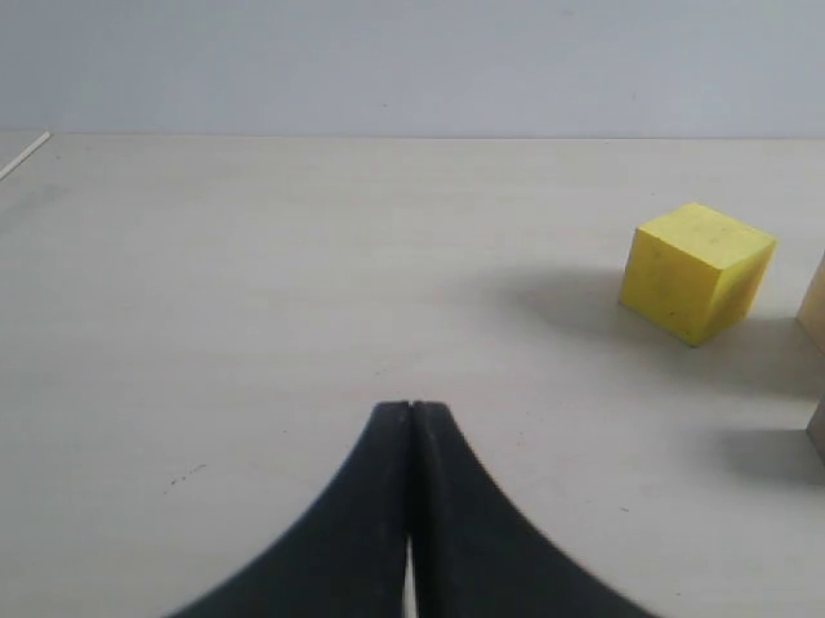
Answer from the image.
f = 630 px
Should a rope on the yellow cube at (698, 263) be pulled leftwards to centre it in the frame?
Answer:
yes
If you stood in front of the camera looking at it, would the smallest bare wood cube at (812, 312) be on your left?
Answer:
yes
